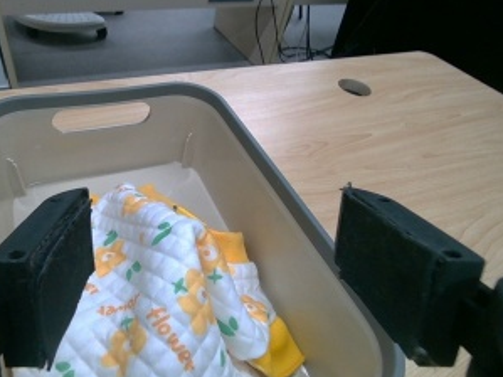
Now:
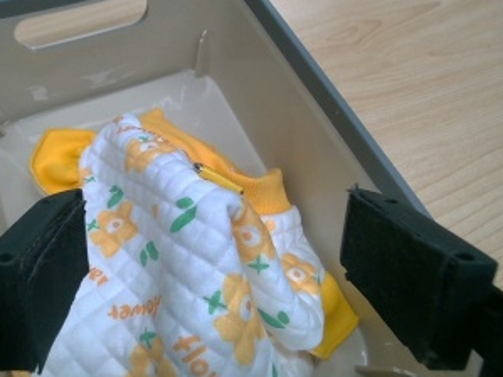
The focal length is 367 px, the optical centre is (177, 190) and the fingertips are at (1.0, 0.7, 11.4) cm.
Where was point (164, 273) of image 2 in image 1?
[144, 273]
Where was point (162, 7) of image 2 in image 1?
[160, 113]
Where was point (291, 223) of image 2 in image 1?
[249, 273]
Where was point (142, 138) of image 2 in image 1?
[136, 195]
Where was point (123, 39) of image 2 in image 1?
[129, 134]
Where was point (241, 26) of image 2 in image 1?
[216, 129]
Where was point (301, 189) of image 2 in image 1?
[259, 252]
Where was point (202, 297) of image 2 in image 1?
[170, 282]
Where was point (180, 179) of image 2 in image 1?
[162, 213]
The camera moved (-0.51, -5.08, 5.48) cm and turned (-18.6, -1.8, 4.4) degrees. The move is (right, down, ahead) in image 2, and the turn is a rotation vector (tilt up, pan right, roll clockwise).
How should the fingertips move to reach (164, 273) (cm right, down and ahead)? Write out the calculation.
In image 1: (144, 273)
Lens distortion: small
Without the rotation = (144, 273) rotated by (18.6, 1.8, -4.4) degrees = (158, 154)
Disparity in y = 154 - 273 = -119 px
Pixels from centre = 154 - 190 = -36 px
Depth = (focal length × move down - pixels from centre × move ahead) / disparity = (367 × (-5.08) - (-36) × 5.48) / (-119) = (-1864.36 - (-197.28)) / (-119) = -1667.08 / (-119) = 14.0 cm
Right of the camera = (x - centre x) × depth / focal length = (164 - 177) × 14.0 / 367 = -0.5 cm
Down from the camera = (y - centre y) × depth / focal length = (273 - 190) × 14.0 / 367 = 3.2 cm
Offset = (right, down, depth) - fingertips = (-0.5, 3.2, 14.0) - (1.0, 0.7, 11.4) = (-1.5, 2.5, 2.6) cm
Between the fingers? no
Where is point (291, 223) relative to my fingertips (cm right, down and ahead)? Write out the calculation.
In image 1: (249, 273)
Lens distortion: small
Without the rotation = (249, 273) rotated by (18.6, 1.8, -4.4) degrees = (261, 146)
Disparity in y = 146 - 223 = -77 px
Pixels from centre = 146 - 190 = -44 px
Depth = (focal length × move down - pixels from centre × move ahead) / disparity = (367 × (-5.08) - (-44) × 5.48) / (-77) = (-1864.36 - (-241.12)) / (-77) = -1623.24 / (-77) = 21.1 cm
Right of the camera = (x - centre x) × depth / focal length = (291 - 177) × 21.1 / 367 = 6.6 cm
Down from the camera = (y - centre y) × depth / focal length = (223 - 190) × 21.1 / 367 = 1.9 cm
Offset = (right, down, depth) - fingertips = (6.6, 1.9, 21.1) - (1.0, 0.7, 11.4) = (5.6, 1.2, 9.7) cm
Between the fingers? no
